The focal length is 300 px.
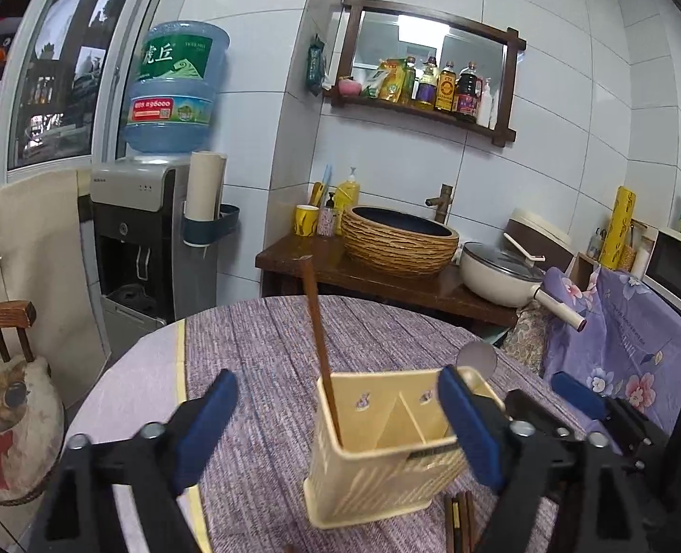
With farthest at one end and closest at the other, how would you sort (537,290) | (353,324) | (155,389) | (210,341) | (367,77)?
(367,77) > (537,290) > (353,324) > (210,341) > (155,389)

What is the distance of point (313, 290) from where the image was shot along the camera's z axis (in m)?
0.175

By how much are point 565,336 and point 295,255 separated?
0.845 meters

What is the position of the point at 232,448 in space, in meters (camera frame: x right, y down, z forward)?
(-0.118, 0.188, 0.268)

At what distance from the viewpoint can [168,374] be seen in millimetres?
338

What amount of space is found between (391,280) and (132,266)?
0.760 metres

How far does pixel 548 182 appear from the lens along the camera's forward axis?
991 millimetres

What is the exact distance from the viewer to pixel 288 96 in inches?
28.98

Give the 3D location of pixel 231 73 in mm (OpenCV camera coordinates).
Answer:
(-325, -622, 697)

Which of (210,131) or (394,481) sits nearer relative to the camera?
(394,481)

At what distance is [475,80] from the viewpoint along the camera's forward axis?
83.0 centimetres

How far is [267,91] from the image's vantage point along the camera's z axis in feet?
2.325

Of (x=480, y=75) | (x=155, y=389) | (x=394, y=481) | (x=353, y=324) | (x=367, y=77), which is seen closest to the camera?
(x=394, y=481)

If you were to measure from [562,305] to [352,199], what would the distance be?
82.5cm

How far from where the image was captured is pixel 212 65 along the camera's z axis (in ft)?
1.915

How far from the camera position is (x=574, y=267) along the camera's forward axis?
1079mm

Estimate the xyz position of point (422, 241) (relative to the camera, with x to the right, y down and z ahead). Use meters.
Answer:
(0.221, -0.094, 0.769)

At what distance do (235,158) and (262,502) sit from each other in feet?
2.789

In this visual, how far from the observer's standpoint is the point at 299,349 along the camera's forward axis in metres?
0.463

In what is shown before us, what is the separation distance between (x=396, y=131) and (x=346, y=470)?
45.63 inches

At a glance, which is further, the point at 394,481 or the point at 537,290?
the point at 537,290

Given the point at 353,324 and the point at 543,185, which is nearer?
the point at 353,324

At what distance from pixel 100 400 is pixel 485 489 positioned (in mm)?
492
